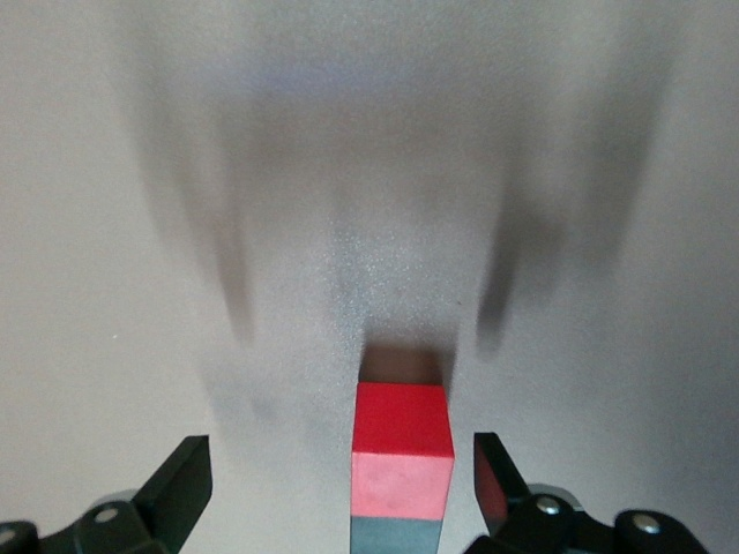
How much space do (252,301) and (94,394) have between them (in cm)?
9.4

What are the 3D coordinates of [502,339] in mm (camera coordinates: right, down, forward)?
(49, 23, 167)

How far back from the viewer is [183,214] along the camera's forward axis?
152 millimetres

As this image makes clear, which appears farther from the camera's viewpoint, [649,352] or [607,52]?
[649,352]

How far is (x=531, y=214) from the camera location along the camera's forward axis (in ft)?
0.47

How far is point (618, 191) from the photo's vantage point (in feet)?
0.45

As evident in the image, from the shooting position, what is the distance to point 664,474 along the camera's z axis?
194 mm

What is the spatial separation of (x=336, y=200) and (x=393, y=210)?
0.02 m

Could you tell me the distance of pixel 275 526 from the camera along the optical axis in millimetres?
233

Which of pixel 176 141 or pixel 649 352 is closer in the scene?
pixel 176 141

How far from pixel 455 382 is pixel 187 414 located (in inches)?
4.68

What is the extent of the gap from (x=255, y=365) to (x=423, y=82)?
0.12 meters

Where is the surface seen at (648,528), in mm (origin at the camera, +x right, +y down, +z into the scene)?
(58, 52, 93)

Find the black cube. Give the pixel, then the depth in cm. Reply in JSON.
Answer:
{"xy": [395, 536], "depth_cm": 16.9}

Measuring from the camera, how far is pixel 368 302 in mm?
163

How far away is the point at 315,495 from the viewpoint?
219 mm

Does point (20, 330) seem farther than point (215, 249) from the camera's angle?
Yes

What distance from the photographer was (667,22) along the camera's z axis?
11.6 centimetres
